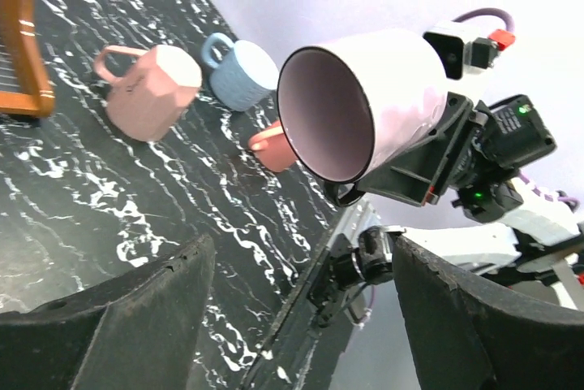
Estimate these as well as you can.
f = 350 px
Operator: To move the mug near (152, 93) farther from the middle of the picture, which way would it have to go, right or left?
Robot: left
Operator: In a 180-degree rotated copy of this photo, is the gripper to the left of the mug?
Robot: yes
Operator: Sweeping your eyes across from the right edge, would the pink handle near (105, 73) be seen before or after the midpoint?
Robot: after
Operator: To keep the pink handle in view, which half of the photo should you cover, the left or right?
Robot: right
